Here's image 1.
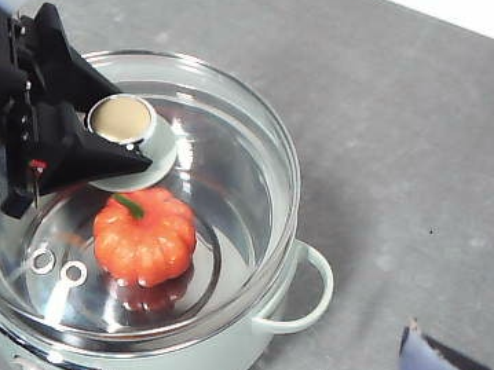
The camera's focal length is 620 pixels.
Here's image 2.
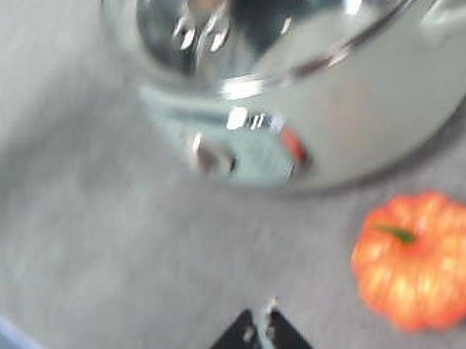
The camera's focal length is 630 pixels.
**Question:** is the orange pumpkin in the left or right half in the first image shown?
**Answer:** left

